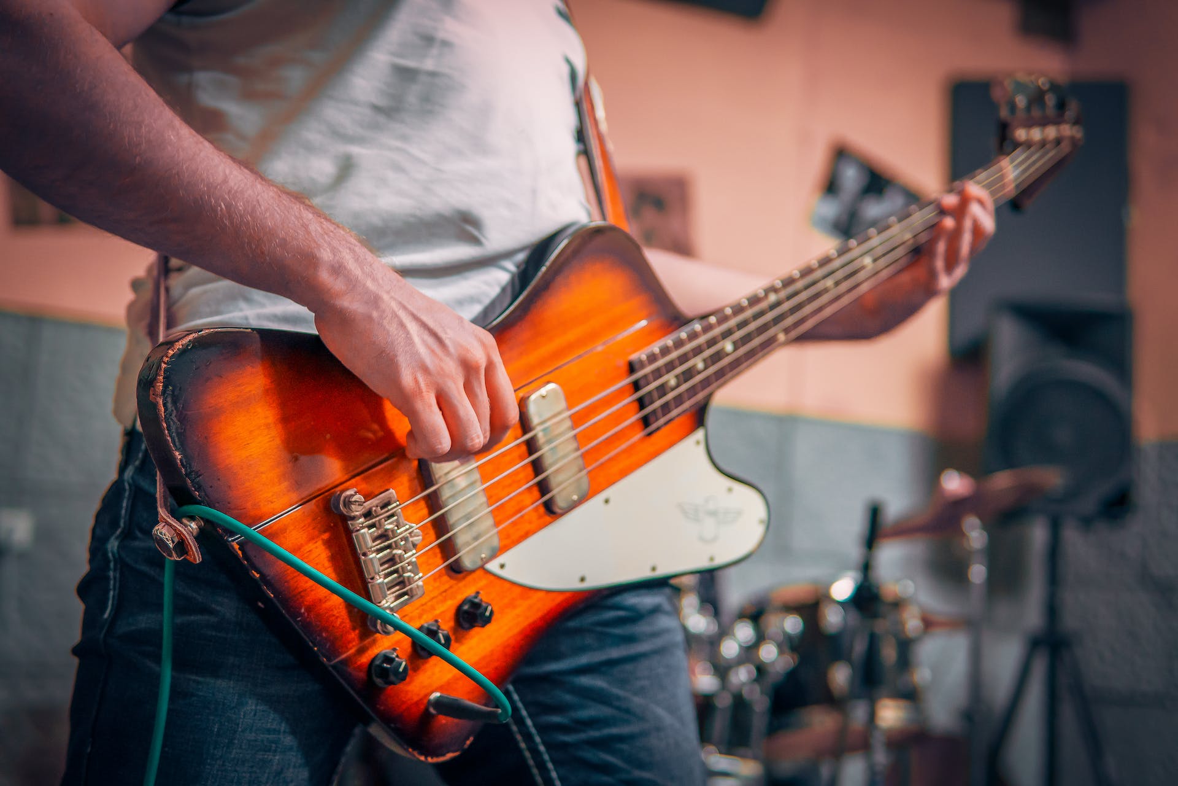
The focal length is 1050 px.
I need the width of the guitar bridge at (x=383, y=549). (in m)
0.050 m

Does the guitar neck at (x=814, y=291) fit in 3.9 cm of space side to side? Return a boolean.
False

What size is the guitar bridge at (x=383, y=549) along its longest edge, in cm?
11.3 cm

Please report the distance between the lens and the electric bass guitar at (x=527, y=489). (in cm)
90.9 cm

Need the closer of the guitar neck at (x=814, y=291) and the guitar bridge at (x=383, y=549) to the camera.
The guitar bridge

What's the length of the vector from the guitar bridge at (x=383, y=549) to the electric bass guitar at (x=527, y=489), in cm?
15.7 cm

